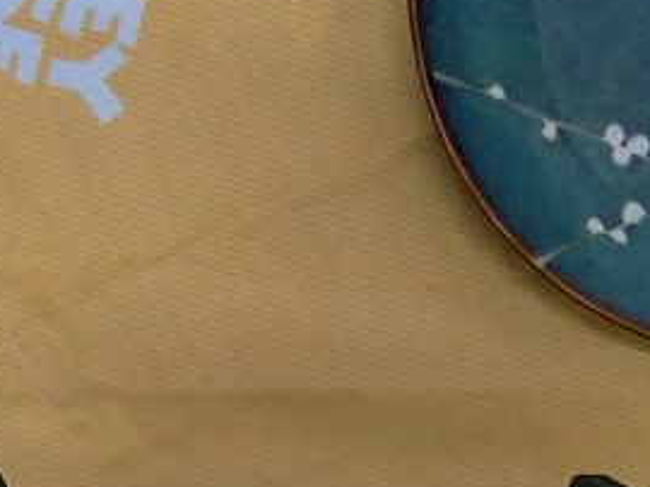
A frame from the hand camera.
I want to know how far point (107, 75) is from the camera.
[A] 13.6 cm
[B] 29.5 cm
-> B
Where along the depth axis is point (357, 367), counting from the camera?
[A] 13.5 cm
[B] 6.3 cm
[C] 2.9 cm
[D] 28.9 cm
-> D
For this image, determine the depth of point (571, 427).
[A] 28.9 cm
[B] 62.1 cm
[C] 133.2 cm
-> A
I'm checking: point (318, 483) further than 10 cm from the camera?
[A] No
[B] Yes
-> B
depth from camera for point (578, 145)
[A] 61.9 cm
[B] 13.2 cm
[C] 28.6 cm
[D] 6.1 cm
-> C
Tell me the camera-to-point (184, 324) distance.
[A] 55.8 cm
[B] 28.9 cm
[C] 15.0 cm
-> B
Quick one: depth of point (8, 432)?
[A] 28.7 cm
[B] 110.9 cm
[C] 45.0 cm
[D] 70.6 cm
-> A
